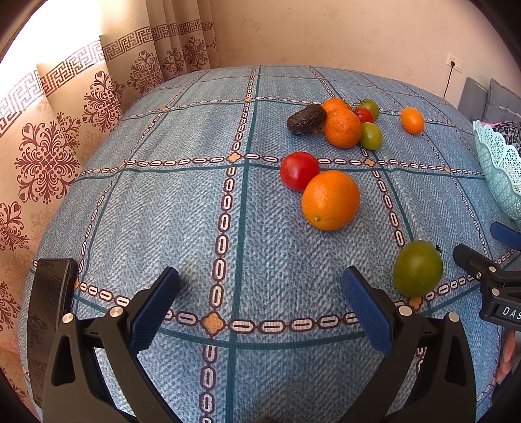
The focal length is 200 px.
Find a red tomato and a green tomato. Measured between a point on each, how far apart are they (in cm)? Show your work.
Red tomato: at (299, 170), depth ≈ 13.3 cm
Green tomato: at (417, 268), depth ≈ 8.1 cm
Difference in the image plane ≈ 8.4 cm
Depth difference = 13.3 - 8.1 = 5.2 cm
Distance = √(difference in the image plane² + depth difference²) = √(8.4² + 5.2²) = 9.9 cm
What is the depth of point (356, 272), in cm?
9.5
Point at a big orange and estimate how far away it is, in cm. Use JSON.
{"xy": [330, 200], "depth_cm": 11.0}
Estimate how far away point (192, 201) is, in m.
0.144
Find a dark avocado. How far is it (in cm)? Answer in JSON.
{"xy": [306, 119], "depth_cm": 16.3}
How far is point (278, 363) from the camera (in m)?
0.081
